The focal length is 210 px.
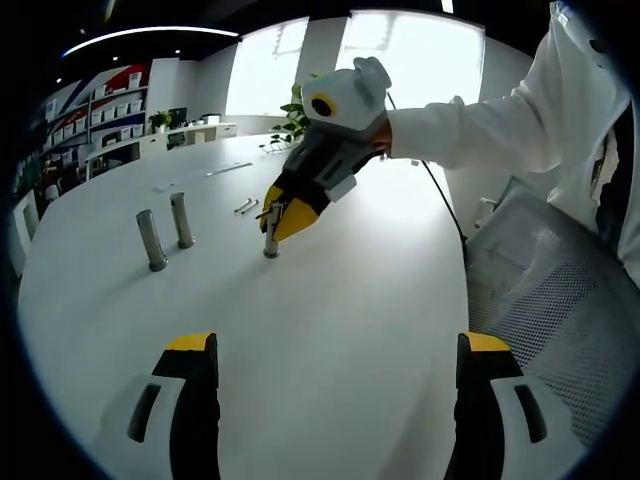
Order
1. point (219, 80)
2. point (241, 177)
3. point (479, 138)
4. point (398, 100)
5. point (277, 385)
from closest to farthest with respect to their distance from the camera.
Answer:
1. point (277, 385)
2. point (479, 138)
3. point (241, 177)
4. point (398, 100)
5. point (219, 80)

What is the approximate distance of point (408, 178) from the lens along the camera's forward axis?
73.9cm

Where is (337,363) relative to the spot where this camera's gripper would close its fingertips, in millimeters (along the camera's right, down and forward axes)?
(0, 32, 27)

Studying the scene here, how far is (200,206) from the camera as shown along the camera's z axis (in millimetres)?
305

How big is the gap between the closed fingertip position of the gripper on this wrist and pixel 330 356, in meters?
0.042

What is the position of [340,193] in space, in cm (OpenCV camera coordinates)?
(0.8, -5.0, 20.2)

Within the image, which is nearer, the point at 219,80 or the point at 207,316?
the point at 207,316

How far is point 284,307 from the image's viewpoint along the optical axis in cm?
17.9

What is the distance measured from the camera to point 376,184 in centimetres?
56.2

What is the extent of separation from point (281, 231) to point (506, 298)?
29.2 centimetres

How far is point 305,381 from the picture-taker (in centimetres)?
12.6

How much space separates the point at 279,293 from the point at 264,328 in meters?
0.042

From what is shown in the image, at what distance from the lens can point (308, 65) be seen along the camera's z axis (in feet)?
6.814

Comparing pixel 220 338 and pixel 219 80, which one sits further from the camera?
pixel 219 80

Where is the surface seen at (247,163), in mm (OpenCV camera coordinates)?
(-250, -240, 556)

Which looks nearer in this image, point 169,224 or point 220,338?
point 220,338

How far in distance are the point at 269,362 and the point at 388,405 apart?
0.305 ft

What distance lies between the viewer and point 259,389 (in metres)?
0.113

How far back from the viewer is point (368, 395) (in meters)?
0.123

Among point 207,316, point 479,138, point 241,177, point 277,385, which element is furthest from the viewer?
point 241,177

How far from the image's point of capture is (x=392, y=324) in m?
0.183

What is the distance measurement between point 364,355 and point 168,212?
35.2 cm

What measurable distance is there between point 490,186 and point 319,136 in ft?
7.846

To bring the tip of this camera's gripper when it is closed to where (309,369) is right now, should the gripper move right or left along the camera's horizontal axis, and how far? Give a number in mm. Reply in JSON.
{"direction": "left", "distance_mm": 20}

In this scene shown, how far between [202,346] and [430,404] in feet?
0.529

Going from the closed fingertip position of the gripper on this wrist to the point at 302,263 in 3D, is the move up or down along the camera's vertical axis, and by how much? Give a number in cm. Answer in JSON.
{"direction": "up", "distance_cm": 3.8}

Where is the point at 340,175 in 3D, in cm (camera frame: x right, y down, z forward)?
(0.8, -6.6, 19.3)
